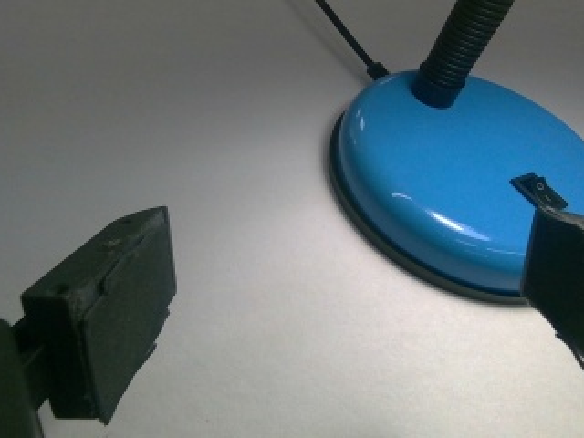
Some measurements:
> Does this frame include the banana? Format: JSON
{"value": false}
